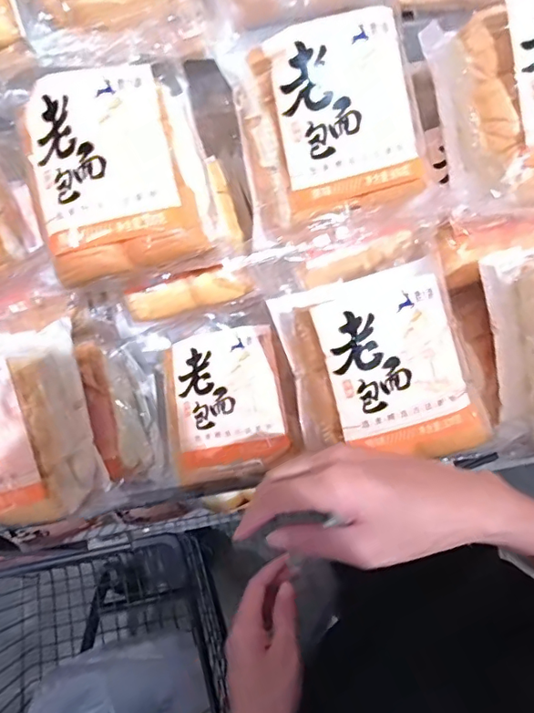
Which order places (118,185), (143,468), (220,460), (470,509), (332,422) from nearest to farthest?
1. (470,509)
2. (118,185)
3. (332,422)
4. (220,460)
5. (143,468)

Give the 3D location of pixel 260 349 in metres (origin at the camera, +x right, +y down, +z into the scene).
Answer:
(-0.007, -0.007, 0.544)

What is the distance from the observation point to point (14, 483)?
466 millimetres

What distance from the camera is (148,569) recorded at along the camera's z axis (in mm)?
965

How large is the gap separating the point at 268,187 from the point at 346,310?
5.86 inches

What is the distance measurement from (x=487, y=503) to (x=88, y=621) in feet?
2.88

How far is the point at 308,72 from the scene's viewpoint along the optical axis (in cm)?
40.8

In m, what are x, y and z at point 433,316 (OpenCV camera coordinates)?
(0.143, -0.034, 0.438)

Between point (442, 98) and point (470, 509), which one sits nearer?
point (470, 509)

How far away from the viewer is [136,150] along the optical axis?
0.41 meters

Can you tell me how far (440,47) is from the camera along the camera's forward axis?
0.47 metres

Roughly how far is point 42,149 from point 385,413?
36.1 cm

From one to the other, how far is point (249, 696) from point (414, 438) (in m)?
0.24

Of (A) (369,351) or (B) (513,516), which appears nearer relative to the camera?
(B) (513,516)

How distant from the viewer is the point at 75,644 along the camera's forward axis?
93.5 cm

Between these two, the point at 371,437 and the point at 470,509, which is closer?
the point at 470,509

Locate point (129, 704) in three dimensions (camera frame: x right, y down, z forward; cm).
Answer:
(-21.3, 53.9, 79.1)

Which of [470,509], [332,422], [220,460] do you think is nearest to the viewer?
[470,509]

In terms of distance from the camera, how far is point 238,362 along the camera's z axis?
1.775ft

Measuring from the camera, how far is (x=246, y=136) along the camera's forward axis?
1.600 ft

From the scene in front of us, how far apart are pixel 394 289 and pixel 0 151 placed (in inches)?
17.59

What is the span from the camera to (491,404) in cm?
55.9

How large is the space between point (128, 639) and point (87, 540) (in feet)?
0.65
